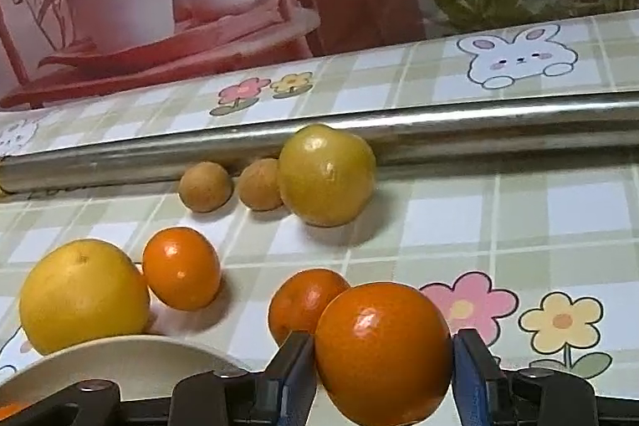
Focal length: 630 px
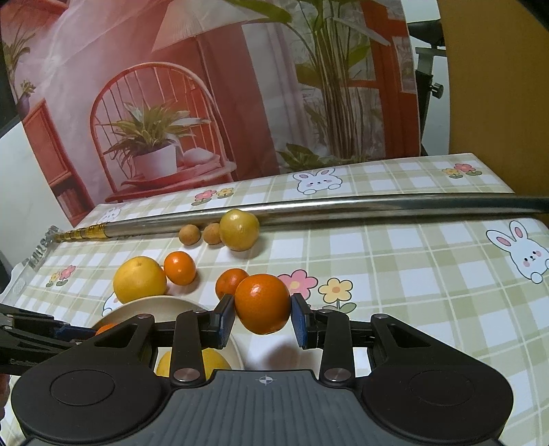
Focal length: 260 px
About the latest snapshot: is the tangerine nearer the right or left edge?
left

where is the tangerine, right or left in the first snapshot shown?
left

